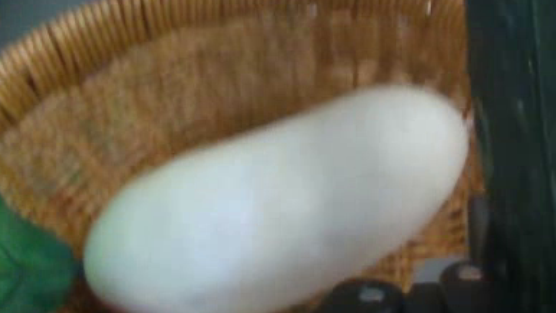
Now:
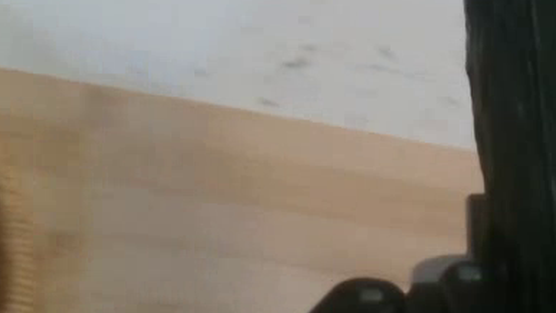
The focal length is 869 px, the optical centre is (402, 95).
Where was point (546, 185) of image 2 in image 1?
moved
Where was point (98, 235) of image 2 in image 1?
out of view
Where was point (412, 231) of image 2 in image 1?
out of view
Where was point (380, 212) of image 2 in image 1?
out of view
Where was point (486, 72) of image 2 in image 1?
moved
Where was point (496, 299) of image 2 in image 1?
on the gripper
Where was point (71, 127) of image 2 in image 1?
out of view
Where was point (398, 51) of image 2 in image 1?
out of view
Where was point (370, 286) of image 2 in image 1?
on the gripper
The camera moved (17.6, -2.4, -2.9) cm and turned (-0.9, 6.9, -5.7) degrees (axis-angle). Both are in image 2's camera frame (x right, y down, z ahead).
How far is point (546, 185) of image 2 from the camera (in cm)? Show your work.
Same point in image 1: it moved, so can't triangulate
Depth ≈ 13.9 cm
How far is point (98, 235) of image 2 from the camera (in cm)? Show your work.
Same point in image 1: out of view, so can't triangulate
Depth ≈ 37.0 cm
